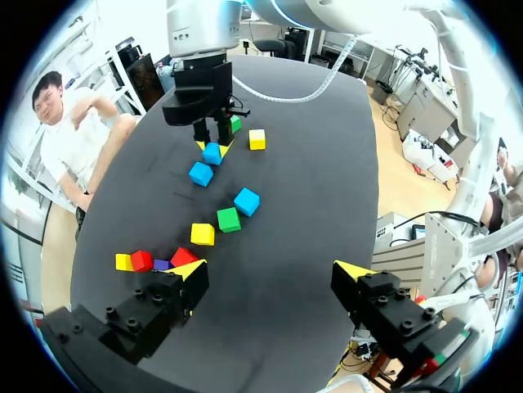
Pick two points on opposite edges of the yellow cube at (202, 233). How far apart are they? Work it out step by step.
True size ≈ 3.3 cm
Opposite edges: (202, 223), (202, 245)
Apparent size = 245 - 223 = 22 px
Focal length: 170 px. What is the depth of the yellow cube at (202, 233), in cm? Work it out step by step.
Distance from the camera = focal length * true size / apparent size = 170 * 3.3 / 22 = 25.5 cm
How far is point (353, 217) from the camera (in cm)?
29.4
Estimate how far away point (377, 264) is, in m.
0.579
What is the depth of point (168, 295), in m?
0.059
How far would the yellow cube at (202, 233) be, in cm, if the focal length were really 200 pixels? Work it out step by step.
Distance from the camera = focal length * true size / apparent size = 200 * 3.3 / 22 = 30.0 cm
